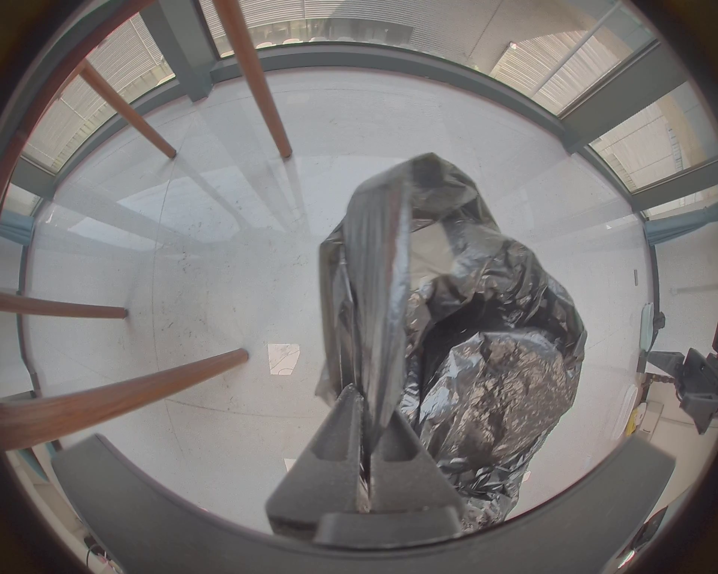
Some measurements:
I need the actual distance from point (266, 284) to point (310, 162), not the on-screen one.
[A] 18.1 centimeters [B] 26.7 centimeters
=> [B] 26.7 centimeters
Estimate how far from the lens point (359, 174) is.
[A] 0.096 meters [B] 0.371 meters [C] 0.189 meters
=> [B] 0.371 meters
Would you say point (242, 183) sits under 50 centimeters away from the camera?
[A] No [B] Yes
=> [B] Yes
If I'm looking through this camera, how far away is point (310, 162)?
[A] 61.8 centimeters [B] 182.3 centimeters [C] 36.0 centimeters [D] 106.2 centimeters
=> [C] 36.0 centimeters
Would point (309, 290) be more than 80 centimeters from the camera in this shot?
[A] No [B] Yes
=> [A] No
